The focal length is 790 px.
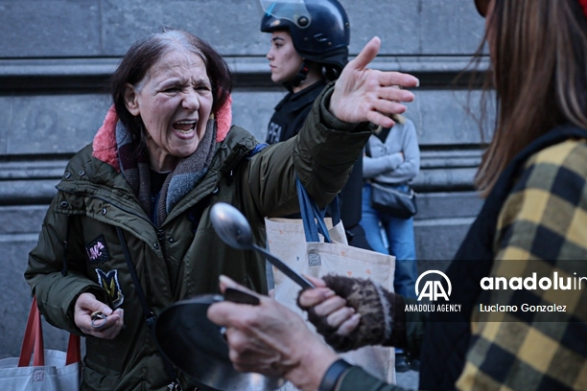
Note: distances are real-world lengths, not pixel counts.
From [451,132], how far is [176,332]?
526cm

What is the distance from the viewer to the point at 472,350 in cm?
115

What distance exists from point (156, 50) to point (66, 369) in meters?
1.09

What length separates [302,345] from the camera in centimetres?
128

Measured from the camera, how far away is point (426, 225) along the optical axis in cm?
639

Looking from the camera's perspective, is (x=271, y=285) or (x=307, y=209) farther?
(x=271, y=285)

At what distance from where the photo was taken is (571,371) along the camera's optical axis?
1091mm

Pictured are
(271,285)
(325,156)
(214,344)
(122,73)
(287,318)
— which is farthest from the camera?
(271,285)

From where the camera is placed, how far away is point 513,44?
1287mm

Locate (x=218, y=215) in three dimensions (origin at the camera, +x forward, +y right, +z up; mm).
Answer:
(1644, -156, -41)

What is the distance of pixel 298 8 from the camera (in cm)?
434

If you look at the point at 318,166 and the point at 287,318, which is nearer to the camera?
the point at 287,318

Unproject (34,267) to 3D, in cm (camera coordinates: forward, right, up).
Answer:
(272, -89, -25)

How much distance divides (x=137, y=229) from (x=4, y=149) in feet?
13.1

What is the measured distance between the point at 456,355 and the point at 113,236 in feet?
4.92

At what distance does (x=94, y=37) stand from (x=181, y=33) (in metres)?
3.59

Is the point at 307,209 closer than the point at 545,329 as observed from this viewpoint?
No

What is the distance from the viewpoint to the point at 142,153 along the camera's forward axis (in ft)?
8.81

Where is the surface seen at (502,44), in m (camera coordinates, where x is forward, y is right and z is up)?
(1.31, 0.35, 0.25)

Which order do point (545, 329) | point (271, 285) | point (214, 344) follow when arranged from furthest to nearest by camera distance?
point (271, 285), point (214, 344), point (545, 329)

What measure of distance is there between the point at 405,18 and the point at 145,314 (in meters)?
4.72

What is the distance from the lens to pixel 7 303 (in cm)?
575

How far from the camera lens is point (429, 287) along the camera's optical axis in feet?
5.66
